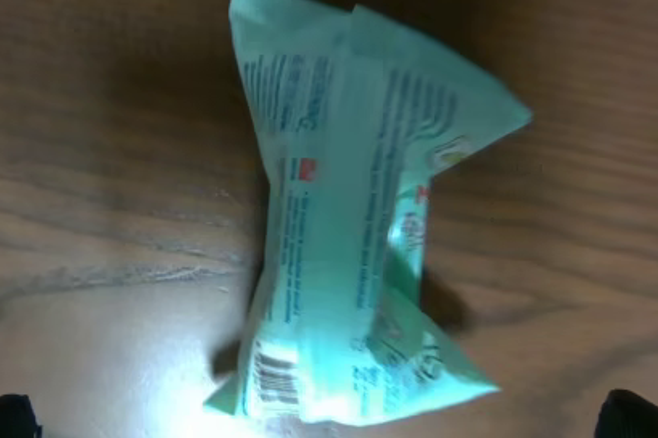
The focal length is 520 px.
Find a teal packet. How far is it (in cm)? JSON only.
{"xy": [374, 107], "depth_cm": 11.8}
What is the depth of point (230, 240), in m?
0.162
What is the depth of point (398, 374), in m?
0.128
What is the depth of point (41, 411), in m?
0.167
